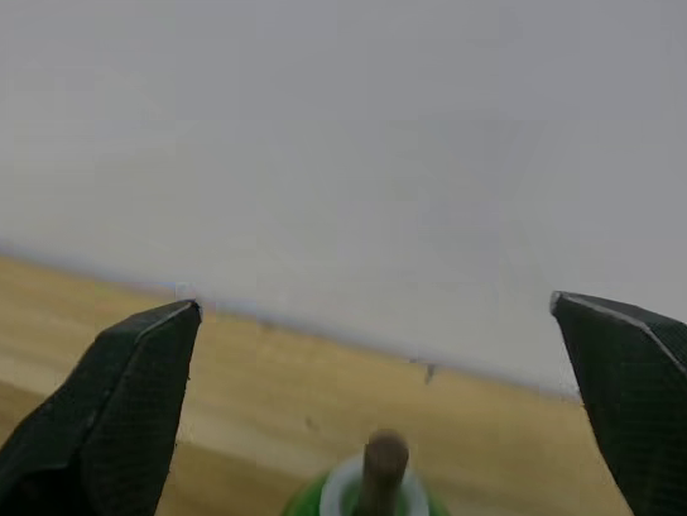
Query: Which is nearer to the camera, would you say: the surface at (x=369, y=505) or the surface at (x=138, y=259)?
Result: the surface at (x=369, y=505)
Query: Could you tell me how far apart the surface at (x=275, y=313) and the surface at (x=451, y=344) really are? No need to be exact.
Result: ~70 millimeters
Query: What's the depth of the surface at (x=656, y=481) in this frame? No need to be exact.
Result: ~69 millimeters
Query: camera to the surface at (x=451, y=344) distance pls
No need to be exact.
Result: ~181 millimeters
Query: quick q: the surface at (x=4, y=409) under 90 millimeters from the cam? (yes/no)
Result: no
Query: does the surface at (x=277, y=295) sit further than 90 millimeters away from the lens
(yes/no)
Result: yes
Query: Along the viewing direction, how far away is the surface at (x=275, y=313)? No need to be exact.
Result: ~200 millimeters
